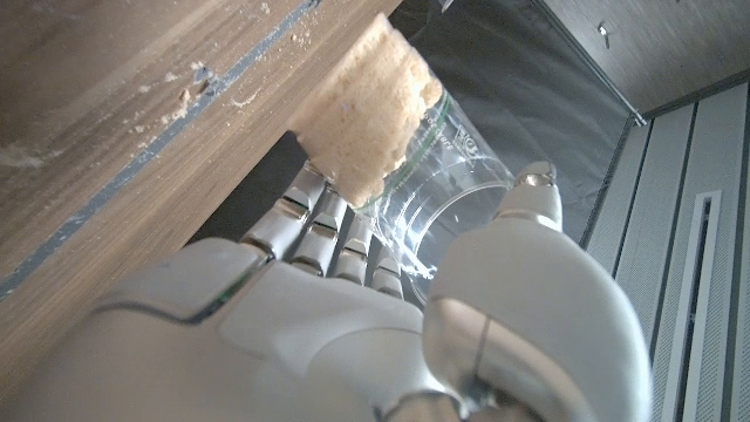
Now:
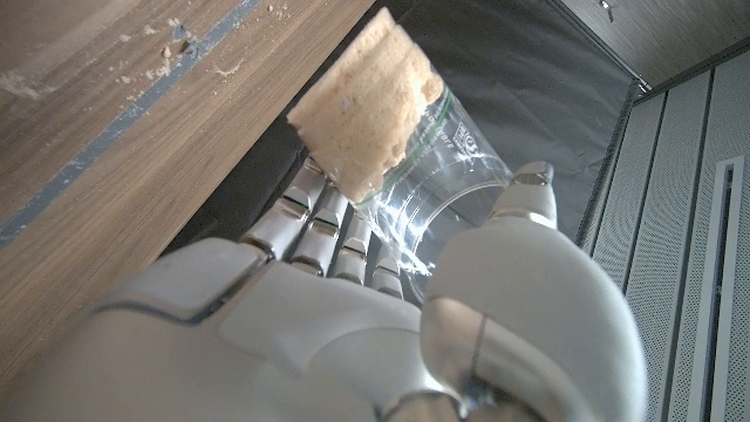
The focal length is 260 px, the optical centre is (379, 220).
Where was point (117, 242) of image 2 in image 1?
[110, 280]
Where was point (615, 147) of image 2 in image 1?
[610, 178]
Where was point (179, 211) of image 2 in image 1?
[177, 238]
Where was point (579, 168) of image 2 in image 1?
[577, 198]
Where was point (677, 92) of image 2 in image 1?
[663, 121]
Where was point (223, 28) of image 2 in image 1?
[245, 63]
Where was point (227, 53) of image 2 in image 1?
[246, 85]
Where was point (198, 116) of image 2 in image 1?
[208, 148]
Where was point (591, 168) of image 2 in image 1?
[587, 198]
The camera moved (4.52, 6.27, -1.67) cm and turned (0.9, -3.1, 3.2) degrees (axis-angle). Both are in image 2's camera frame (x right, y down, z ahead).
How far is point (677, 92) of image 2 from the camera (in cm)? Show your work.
Match in image 1: (663, 121)
Lens distortion: small, but non-square pixels can throw off triangulation
Estimated depth ≈ 162.9 cm
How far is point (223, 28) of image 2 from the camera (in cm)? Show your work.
Match in image 1: (245, 63)
Lens distortion: small, but non-square pixels can throw off triangulation
Estimated depth ≈ 29.6 cm
